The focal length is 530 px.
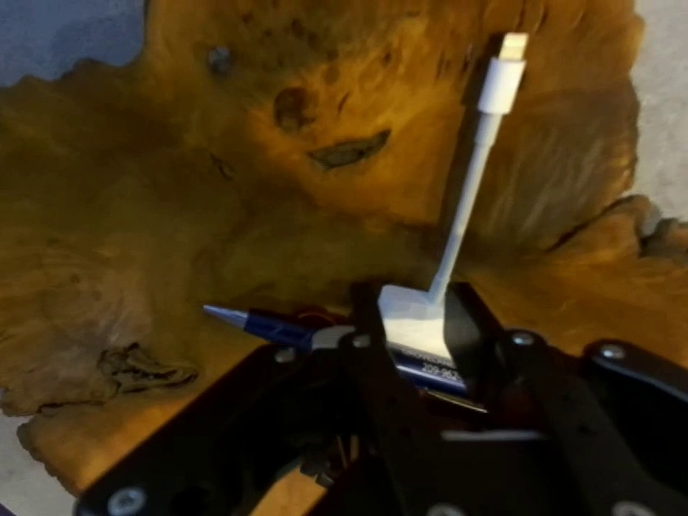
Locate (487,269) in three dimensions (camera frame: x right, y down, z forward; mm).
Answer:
(47, 4, 176)

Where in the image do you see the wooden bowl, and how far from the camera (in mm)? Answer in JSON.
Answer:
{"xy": [67, 237], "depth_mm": 161}

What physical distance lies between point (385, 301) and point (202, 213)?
6.6 centimetres

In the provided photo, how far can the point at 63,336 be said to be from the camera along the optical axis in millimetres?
169

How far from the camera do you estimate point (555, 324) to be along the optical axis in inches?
6.85

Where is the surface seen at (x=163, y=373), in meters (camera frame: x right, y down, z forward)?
(-0.062, 0.039, 0.176)

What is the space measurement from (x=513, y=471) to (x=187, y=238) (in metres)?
0.12

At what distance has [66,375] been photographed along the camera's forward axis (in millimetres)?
170

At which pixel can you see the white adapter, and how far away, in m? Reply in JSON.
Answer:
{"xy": [411, 322], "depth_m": 0.177}

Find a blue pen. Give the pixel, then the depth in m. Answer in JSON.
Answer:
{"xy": [279, 331], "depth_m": 0.172}

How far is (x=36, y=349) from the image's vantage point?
16.7 centimetres

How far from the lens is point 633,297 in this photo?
0.560 ft

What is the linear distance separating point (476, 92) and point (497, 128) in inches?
0.46

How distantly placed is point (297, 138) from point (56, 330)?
0.10 metres

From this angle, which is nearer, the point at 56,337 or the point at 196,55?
the point at 196,55

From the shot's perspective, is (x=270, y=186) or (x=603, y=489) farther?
(x=270, y=186)

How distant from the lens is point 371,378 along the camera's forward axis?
0.345 ft

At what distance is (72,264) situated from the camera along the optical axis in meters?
0.16

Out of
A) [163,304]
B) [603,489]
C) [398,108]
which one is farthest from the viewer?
[163,304]

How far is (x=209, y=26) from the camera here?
0.13m
